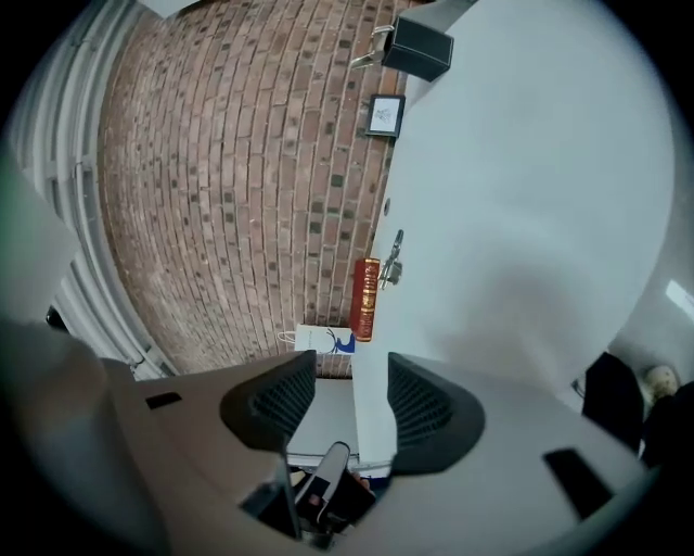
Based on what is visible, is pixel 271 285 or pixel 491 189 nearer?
pixel 491 189

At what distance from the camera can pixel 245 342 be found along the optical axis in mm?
884

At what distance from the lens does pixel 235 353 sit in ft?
3.089

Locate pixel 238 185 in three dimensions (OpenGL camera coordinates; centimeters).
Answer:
(-39.9, 32.7, -48.3)

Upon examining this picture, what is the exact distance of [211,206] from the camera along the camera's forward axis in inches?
19.90

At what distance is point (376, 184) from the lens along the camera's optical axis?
0.522 meters

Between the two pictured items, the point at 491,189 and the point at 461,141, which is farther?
the point at 461,141

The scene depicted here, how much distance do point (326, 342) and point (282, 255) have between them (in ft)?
1.408

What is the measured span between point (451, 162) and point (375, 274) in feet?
1.150

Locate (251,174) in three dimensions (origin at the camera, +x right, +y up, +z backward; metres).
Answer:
(-0.341, 0.355, -0.472)

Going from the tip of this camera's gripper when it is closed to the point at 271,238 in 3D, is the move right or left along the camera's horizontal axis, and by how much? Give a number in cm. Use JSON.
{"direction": "left", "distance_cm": 29.0}

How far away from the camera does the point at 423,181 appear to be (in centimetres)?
28.2

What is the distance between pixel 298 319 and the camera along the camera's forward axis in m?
0.804

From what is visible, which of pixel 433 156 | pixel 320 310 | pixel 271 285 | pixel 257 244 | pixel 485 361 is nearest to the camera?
pixel 485 361

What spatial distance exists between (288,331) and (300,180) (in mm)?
736

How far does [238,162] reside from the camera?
444mm

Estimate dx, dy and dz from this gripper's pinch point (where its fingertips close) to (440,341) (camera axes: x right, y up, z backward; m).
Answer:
(0.138, -0.040, -0.098)

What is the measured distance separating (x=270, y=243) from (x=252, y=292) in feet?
0.899

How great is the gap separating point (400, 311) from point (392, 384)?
0.866 feet

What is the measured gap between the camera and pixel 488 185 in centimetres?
13.9

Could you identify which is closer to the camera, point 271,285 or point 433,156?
point 433,156

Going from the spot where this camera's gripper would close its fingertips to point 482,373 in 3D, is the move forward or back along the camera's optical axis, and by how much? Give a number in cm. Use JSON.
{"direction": "forward", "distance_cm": 2.3}

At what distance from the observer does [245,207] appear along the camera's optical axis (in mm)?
526

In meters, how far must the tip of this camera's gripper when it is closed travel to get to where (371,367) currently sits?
0.438

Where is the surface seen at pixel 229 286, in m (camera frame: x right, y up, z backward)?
(-0.568, -0.051, -0.683)

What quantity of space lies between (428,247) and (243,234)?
64.3 cm

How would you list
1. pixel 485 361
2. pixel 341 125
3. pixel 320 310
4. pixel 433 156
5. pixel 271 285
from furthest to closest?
1. pixel 320 310
2. pixel 271 285
3. pixel 341 125
4. pixel 433 156
5. pixel 485 361
